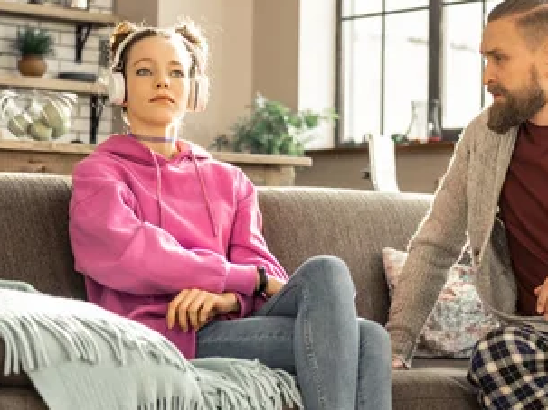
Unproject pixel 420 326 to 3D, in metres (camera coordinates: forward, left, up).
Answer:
(2.78, -0.29, -0.24)

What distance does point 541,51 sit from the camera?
8.59ft

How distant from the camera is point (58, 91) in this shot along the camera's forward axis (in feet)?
24.3

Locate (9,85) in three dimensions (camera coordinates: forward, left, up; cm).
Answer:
(727, 136, 62)

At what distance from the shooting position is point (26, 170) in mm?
4702

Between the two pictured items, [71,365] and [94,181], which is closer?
[71,365]

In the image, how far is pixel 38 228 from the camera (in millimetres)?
2685

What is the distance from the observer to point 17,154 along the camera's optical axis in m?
4.69

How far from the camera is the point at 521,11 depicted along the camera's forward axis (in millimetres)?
2601

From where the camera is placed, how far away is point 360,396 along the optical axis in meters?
2.32

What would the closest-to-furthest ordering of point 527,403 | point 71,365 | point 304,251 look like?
point 71,365 < point 527,403 < point 304,251

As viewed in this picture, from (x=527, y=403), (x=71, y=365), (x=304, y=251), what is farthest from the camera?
(x=304, y=251)

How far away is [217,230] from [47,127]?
2.34 m

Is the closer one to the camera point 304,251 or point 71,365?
point 71,365

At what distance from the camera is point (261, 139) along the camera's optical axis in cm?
661

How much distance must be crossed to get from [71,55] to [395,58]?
1.84 meters

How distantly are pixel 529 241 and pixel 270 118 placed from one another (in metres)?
4.07

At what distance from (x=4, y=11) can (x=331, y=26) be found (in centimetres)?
170

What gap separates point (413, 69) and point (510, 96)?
431cm

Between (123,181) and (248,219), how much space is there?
28 centimetres

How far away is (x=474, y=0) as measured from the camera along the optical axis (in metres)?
6.61

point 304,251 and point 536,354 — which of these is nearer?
point 536,354

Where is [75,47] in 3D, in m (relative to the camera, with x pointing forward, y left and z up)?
(7.73, 1.09, 0.86)
